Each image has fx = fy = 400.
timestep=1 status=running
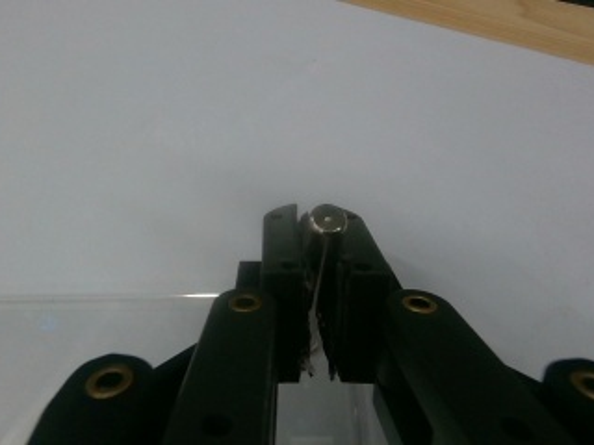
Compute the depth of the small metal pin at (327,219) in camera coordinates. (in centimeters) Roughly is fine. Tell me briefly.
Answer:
Roughly 9 centimetres from the viewpoint.
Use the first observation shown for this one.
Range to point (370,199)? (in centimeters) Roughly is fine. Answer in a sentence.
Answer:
It's 16 centimetres away.
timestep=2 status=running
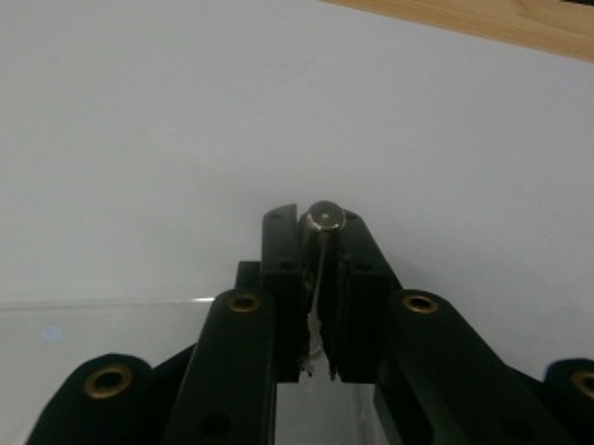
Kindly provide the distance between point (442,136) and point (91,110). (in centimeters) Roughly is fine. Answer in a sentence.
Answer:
They're about 16 centimetres apart.
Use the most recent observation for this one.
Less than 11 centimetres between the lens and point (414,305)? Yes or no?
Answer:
yes
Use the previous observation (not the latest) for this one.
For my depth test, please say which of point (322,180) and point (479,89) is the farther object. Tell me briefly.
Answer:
Point (479,89), by depth.
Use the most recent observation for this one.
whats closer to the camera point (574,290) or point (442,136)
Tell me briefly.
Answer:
Closer: point (574,290)
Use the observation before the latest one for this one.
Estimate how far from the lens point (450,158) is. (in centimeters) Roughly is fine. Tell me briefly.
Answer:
About 17 centimetres from the camera.
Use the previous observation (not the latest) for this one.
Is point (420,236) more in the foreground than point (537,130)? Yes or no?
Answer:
yes
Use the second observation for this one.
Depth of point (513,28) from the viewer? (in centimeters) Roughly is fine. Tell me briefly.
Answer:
Looks like 25 centimetres.
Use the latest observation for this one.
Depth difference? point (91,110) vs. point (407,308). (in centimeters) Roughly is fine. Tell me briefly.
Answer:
by 11 centimetres
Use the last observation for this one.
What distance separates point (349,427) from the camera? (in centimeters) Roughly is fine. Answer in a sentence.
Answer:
It's 9 centimetres away.
